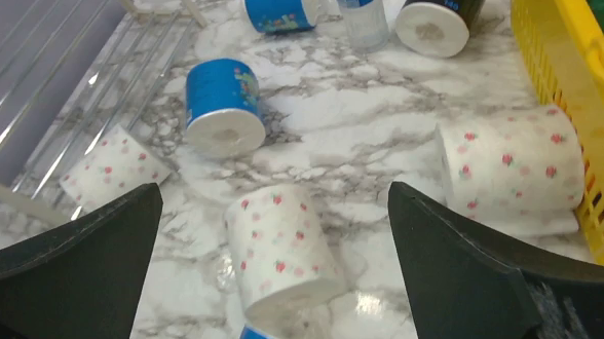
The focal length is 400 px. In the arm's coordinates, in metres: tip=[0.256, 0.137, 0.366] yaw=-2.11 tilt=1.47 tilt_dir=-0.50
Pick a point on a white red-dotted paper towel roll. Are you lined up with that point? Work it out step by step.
White red-dotted paper towel roll: pixel (287, 270)
Where the gripper would land if it went straight down: (387, 335)
Gap right in the image ≈ -0.078 m
Gap up in the image ≈ 0.049 m
Image right, in the arm's axes = (cos(yaw), sin(yaw)) = (cos(-2.11), sin(-2.11)) = (-0.513, -0.858)
Image up, in the arm's axes = (-sin(yaw), cos(yaw)) = (0.858, -0.513)
Move = gap right × image right + gap up × image up = -0.078 × (-0.513, -0.858) + 0.049 × (0.858, -0.513) = (0.082, 0.042) m
Target = tip + move = (0.256, 0.137) + (0.082, 0.042) = (0.338, 0.179) m
Distance to move = √(0.082² + 0.042²) = 0.092 m
Lined up (within 0.02 m)? 0.092 ≥ 0.02, so no
